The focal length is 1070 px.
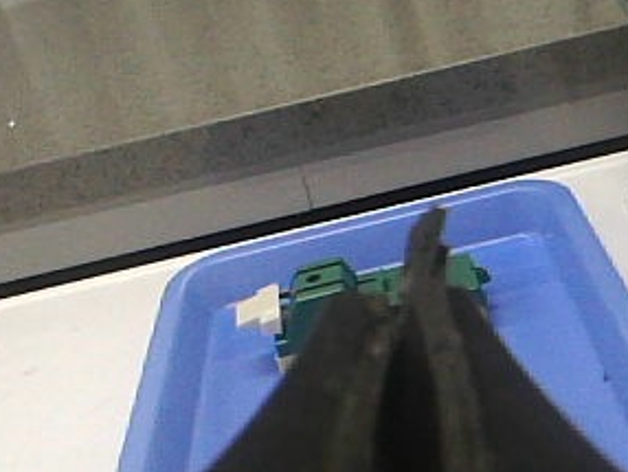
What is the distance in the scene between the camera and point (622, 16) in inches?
28.78

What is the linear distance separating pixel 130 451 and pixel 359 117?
29.9 cm

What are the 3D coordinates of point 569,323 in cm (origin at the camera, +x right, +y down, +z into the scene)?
(13.7, 4.7, 57.8)

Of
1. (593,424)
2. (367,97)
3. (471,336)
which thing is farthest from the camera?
(367,97)

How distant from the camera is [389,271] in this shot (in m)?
0.640

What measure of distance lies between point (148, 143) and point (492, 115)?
23.9 centimetres

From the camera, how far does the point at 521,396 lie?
0.094 meters

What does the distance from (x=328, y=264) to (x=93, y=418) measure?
0.154m

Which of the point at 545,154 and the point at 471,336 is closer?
the point at 471,336

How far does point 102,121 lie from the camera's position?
797 millimetres

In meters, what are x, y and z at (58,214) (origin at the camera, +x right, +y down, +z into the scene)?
(-0.176, -0.016, 0.766)

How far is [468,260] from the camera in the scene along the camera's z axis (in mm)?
621

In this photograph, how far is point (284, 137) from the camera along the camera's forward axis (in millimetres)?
747

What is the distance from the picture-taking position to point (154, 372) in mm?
589

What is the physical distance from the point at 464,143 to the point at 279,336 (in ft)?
0.766

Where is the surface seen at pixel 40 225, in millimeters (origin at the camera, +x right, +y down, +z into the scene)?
(-189, -9, 770)

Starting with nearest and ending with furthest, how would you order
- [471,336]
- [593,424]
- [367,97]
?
[471,336] → [593,424] → [367,97]

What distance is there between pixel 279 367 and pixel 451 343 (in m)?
0.504

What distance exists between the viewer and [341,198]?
774mm

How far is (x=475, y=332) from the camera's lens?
0.351 ft

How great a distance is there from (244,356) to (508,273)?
16.1 centimetres

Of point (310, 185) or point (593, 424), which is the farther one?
point (310, 185)
